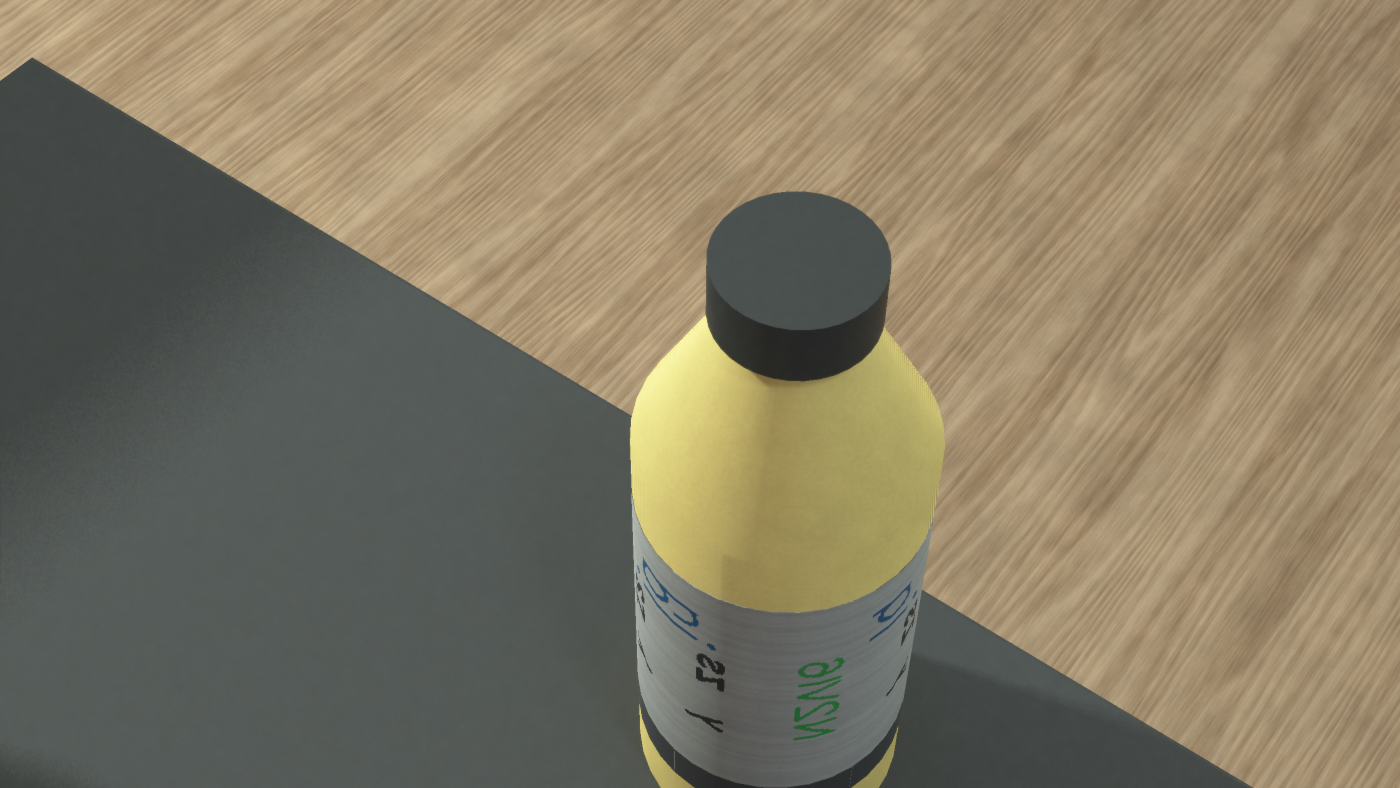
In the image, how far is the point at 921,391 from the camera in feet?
1.194

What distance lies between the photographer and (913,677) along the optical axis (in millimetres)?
462

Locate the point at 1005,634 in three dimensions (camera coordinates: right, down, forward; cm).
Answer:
(23.0, 18.1, 155.0)

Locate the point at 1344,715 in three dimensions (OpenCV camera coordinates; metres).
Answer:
(0.472, 0.235, 1.509)

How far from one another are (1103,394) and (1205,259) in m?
0.182

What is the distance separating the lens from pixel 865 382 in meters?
0.344

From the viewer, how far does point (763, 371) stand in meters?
0.334

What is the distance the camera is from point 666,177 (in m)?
1.838

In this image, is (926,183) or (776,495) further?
(926,183)

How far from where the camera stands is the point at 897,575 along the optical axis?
1.215 feet

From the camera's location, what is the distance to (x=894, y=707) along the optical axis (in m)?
0.420

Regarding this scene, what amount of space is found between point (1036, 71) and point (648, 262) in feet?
1.415

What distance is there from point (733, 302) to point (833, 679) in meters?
0.093

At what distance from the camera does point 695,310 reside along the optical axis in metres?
1.743

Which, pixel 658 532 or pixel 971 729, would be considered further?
pixel 971 729

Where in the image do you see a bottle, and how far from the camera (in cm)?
(782, 511), 34.8 cm

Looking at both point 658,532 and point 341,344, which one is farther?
point 341,344

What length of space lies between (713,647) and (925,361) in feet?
4.412
